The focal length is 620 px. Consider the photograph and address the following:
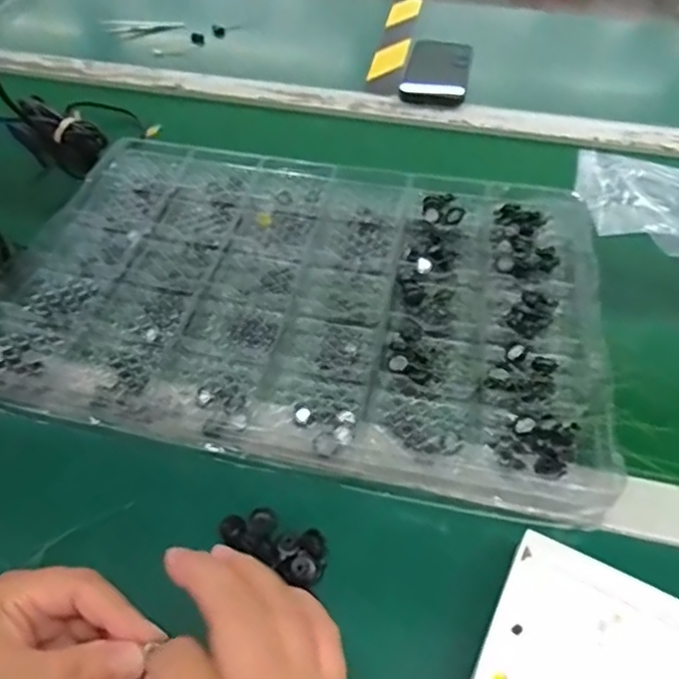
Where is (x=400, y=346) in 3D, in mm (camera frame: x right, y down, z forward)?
(43, 5, 445)

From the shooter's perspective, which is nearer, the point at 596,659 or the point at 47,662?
the point at 47,662

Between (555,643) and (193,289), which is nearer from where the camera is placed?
(555,643)

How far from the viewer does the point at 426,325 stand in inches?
18.26

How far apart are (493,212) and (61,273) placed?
0.379 m

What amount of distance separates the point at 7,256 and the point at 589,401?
47.0 centimetres

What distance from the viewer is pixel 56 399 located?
427mm

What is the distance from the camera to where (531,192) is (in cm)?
57.6

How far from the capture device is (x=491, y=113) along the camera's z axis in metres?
0.703

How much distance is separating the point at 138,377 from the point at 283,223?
0.686 feet

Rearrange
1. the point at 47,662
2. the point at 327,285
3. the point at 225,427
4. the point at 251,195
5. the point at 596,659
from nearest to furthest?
the point at 47,662 < the point at 596,659 < the point at 225,427 < the point at 327,285 < the point at 251,195

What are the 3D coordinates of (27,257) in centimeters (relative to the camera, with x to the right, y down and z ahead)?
(-26.0, -6.9, 50.5)

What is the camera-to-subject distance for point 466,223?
1.847ft

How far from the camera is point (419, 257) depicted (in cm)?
51.1

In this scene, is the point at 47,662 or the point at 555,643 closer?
the point at 47,662

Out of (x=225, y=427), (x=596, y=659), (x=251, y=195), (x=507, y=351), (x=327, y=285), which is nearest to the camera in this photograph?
(x=596, y=659)

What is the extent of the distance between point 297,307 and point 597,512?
0.809ft

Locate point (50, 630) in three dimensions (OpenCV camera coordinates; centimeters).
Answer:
(-12.9, 12.9, 27.5)

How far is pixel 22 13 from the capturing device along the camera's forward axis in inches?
43.36

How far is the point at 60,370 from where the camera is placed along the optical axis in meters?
0.435

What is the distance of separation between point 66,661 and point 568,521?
10.78 inches

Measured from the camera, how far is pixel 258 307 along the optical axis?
488 millimetres

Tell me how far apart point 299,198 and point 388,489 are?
0.306 meters
